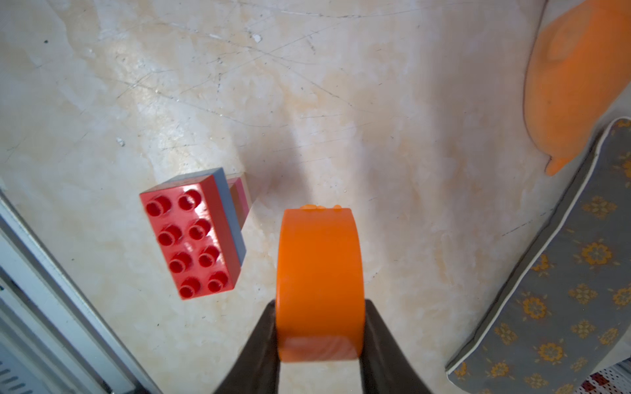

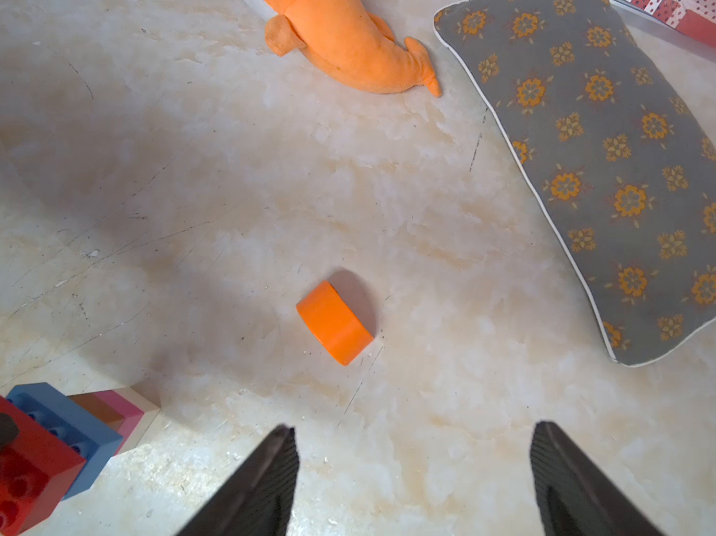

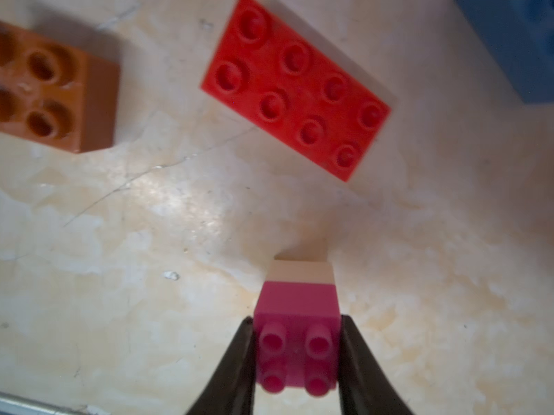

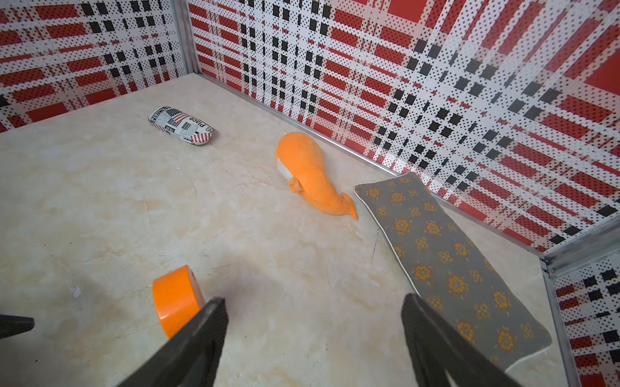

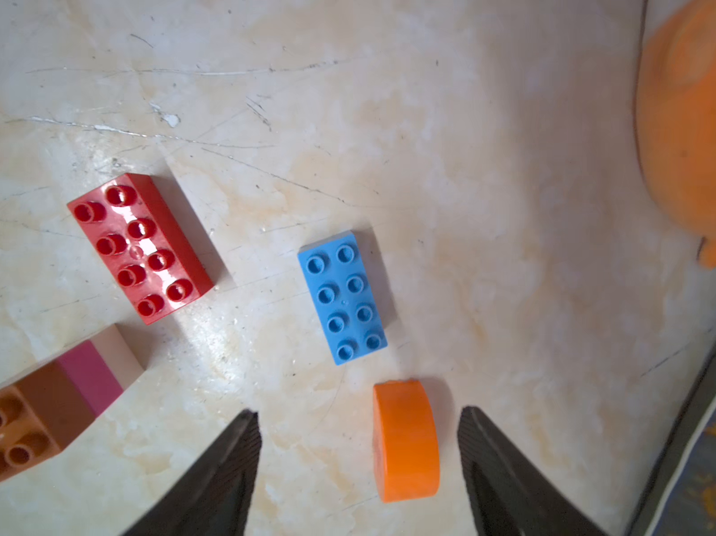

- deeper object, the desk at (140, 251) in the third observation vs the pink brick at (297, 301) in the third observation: The desk.
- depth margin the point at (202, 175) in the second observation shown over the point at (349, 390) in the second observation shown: 52mm.
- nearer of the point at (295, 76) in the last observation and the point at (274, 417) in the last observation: The point at (295, 76) in the last observation.
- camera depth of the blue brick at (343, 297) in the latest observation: 165mm.
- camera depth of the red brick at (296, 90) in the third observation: 83mm.
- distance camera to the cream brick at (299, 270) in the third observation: 113mm.
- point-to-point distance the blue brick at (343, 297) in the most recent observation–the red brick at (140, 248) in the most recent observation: 104mm.
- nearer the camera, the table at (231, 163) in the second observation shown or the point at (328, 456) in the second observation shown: The point at (328, 456) in the second observation shown.
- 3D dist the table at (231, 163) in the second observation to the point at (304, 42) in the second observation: 124mm.
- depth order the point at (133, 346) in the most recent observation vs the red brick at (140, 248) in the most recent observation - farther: The point at (133, 346) in the most recent observation.
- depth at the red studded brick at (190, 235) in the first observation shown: 117mm.
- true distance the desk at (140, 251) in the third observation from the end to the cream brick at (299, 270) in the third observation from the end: 79mm.
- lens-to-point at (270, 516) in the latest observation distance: 209mm.
